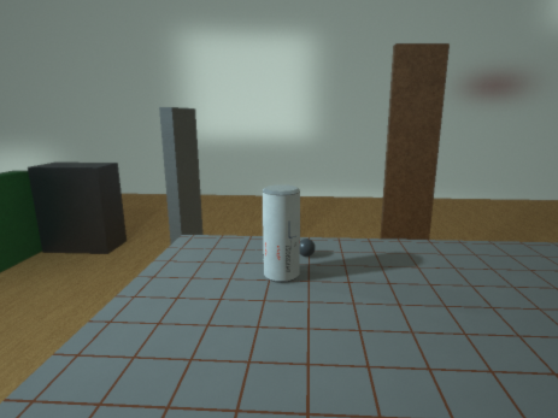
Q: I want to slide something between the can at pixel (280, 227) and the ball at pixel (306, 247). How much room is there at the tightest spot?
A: 4.3 centimetres
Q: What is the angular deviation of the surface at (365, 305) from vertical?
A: 90 deg
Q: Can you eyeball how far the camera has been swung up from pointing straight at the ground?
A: 75 deg
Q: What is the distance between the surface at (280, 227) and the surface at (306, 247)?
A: 11.5 centimetres
